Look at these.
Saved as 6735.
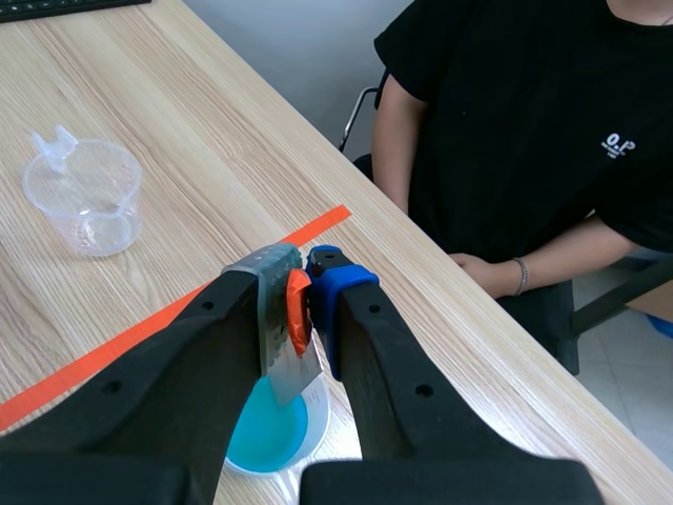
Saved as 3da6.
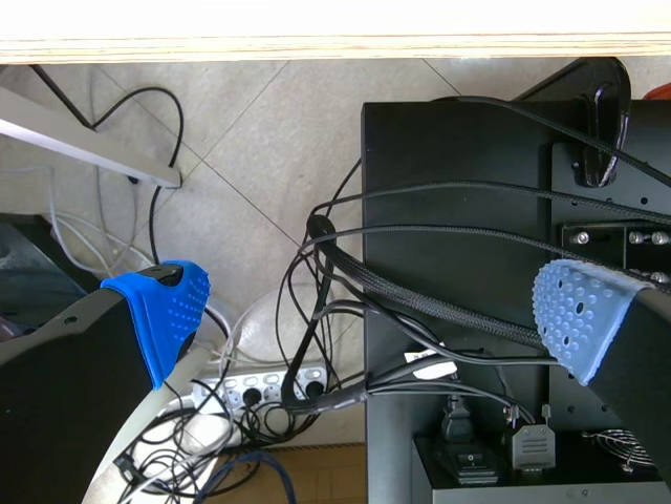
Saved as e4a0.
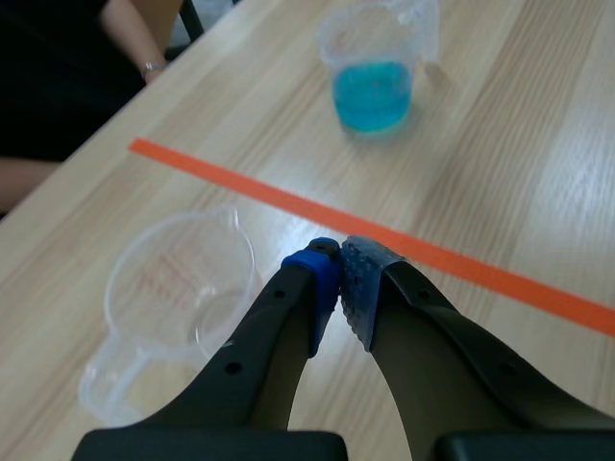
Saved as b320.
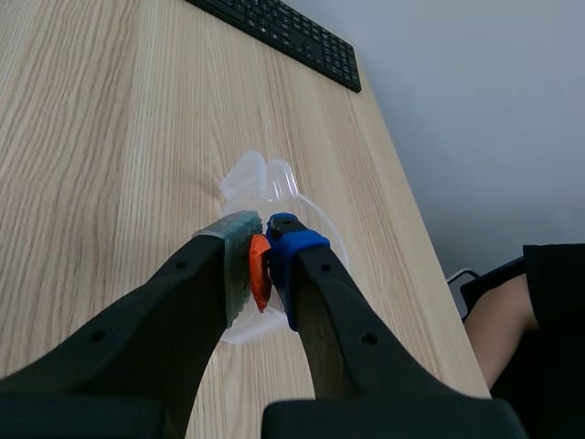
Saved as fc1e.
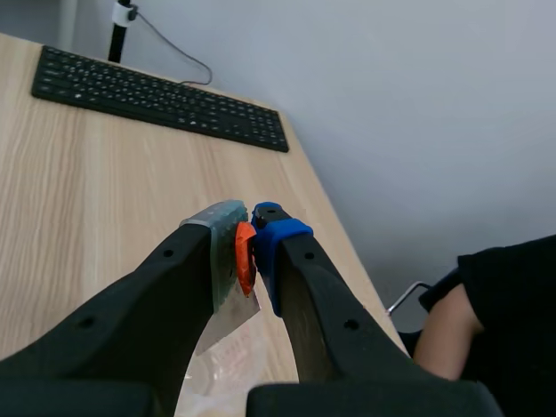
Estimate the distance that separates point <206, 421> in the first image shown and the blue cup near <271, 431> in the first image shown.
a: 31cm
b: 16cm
a
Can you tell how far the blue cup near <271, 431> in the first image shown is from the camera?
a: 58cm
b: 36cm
b
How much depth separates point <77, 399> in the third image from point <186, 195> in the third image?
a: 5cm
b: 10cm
b
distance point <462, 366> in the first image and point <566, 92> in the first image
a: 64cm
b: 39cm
b
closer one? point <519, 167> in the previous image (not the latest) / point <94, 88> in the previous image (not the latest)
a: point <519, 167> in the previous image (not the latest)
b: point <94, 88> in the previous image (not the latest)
b
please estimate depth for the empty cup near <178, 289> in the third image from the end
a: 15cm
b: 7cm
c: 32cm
c
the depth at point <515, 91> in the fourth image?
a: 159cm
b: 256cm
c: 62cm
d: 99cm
c
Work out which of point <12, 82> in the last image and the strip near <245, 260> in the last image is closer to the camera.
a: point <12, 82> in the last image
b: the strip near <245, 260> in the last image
b
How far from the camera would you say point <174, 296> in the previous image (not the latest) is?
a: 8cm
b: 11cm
a
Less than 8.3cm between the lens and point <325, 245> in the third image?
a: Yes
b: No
b
